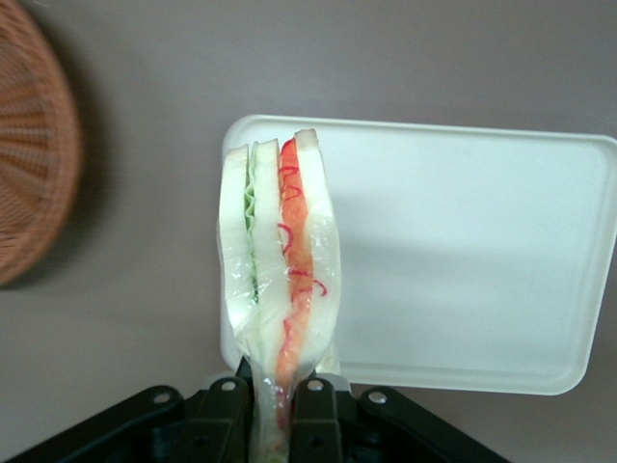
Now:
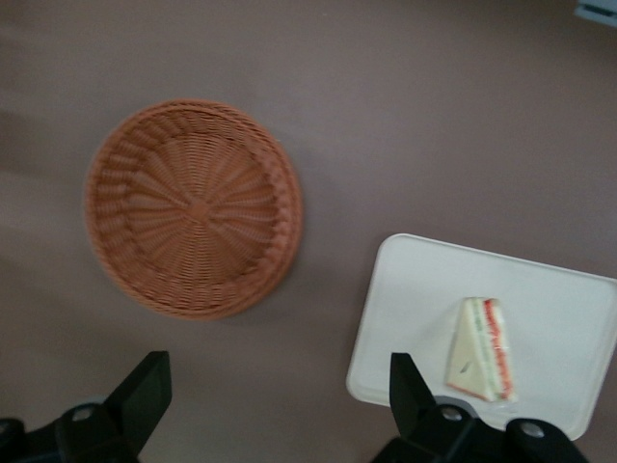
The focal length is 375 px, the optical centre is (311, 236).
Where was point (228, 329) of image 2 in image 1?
[43, 300]
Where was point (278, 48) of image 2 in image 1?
out of view
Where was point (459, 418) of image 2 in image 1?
on the gripper
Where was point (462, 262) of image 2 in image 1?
[359, 148]
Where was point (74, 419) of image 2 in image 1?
on the gripper
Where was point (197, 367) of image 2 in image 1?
[16, 360]
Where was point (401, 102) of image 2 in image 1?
out of view
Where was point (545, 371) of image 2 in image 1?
[514, 298]
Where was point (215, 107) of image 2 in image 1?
out of view
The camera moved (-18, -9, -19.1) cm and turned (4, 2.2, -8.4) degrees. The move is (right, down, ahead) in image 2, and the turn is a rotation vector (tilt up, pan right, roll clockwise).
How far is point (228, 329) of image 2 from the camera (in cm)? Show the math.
Same point in image 1: (43, 300)
Lens distortion: small
Corrected for the turn = (43, 300) rotated by (-4, -2.2, 8.4) degrees = (9, 287)
Disparity in x = 9 - 228 = -219 px
Pixels from centre = 9 - 311 = -302 px
Depth = (focal length * move right - pixels from centre * move ahead) / disparity = (375 * (-18) - (-302) * (-19.1)) / (-219) = (-6750 - 5768.2) / (-219) = -12518.2 / (-219) = 57.2 cm
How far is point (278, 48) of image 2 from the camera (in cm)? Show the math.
Same point in image 1: out of view, so can't triangulate
Estimated depth: about 51.5 cm
